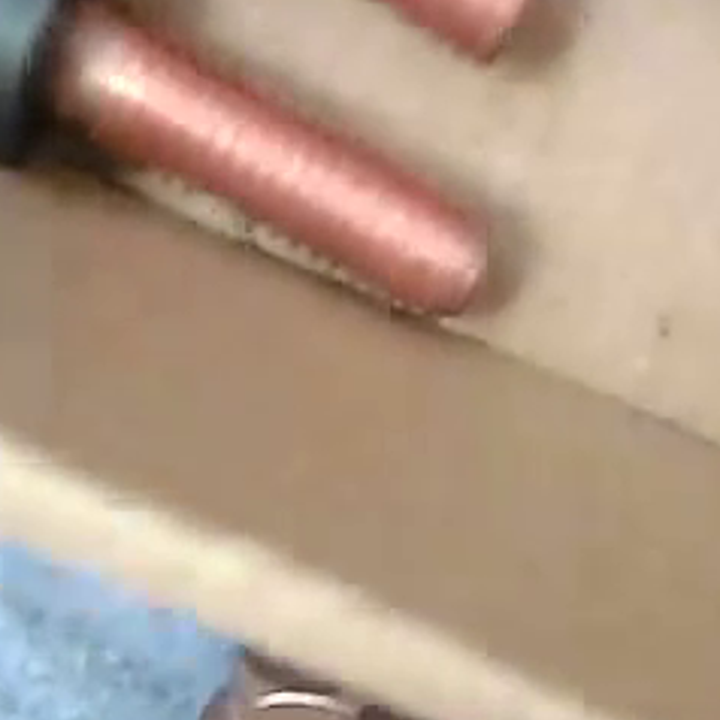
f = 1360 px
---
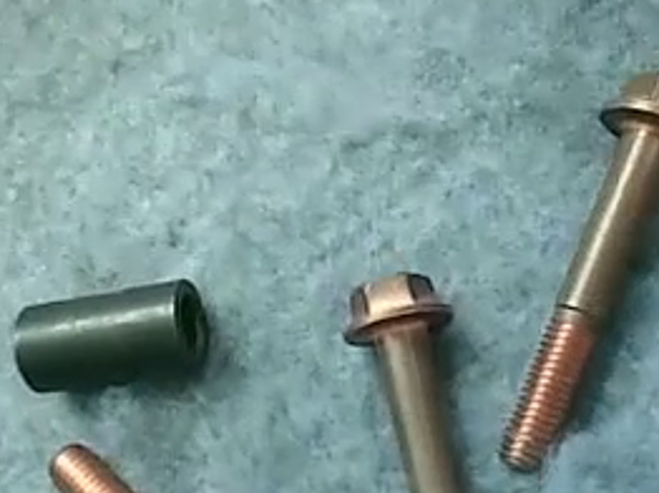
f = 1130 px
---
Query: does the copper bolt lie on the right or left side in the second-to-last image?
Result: left
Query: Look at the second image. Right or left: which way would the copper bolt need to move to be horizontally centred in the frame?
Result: left
